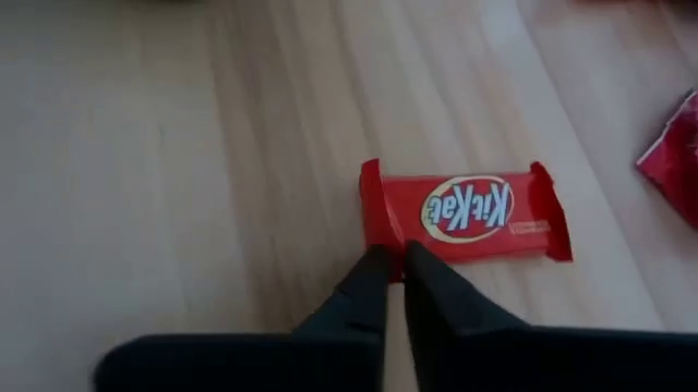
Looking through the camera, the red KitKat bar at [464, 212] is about 11.4 centimeters away.
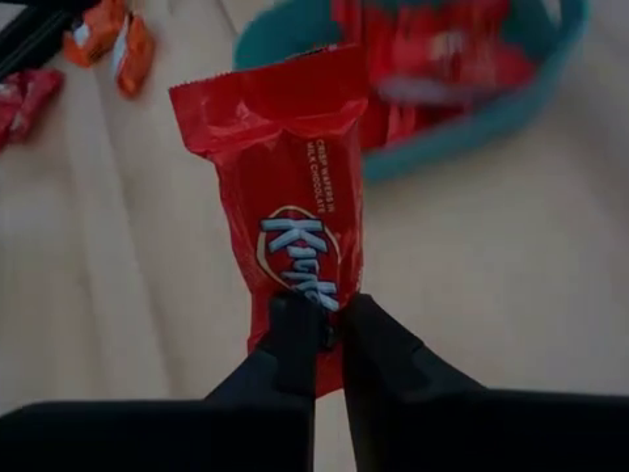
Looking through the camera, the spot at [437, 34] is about 22.0 centimeters away.
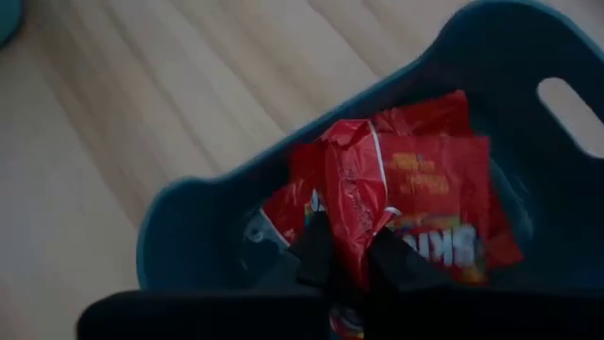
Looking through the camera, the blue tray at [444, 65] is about 12.0 centimeters away.
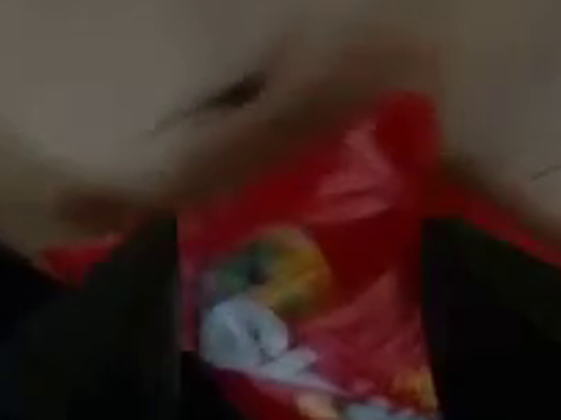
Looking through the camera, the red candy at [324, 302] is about 11.7 centimeters away.
